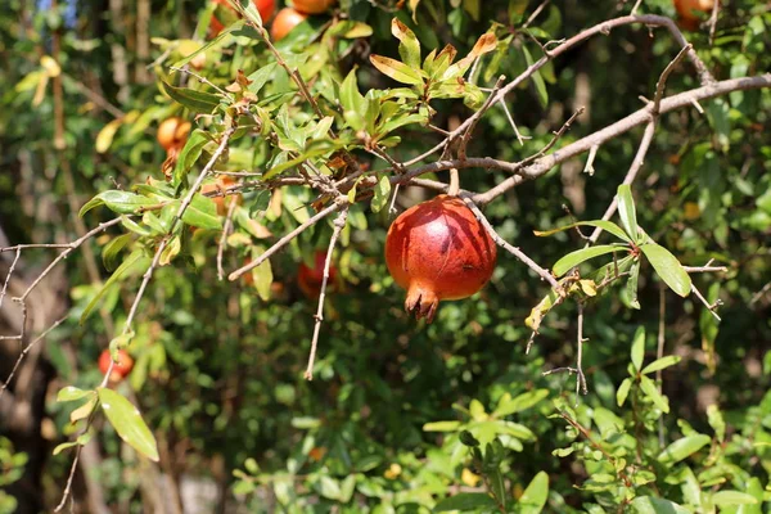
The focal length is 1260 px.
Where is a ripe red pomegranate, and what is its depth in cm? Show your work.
Pixel: (438, 253)
Endpoints: (416, 316), (458, 198)
Span in pixels = √((458 - 416)² + (316 - 198)²) = 125 px
True span ≈ 8.9 cm
Distance from the camera = focal length · true span / span in pixels = 1260 · 8.9 / 125 = 89.7 cm
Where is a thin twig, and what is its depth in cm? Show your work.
Pixel: (323, 292)
Endpoints: (306, 379), (346, 206)
Span in pixels = √((346 - 306)² + (379 - 206)²) = 178 px
True span ≈ 12.1 cm
Distance from the camera = focal length · true span / span in pixels = 1260 · 12.1 / 178 = 85.7 cm
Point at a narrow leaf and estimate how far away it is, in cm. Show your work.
Pixel: (593, 222)
Endpoints: (536, 230), (629, 237)
Span in pixels = √((629 - 536)² + (237 - 230)²) = 93 px
True span ≈ 6.6 cm
Distance from the camera = focal length · true span / span in pixels = 1260 · 6.6 / 93 = 89.4 cm
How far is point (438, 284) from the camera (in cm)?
90.0
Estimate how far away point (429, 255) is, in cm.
89.0
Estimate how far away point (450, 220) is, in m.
0.891
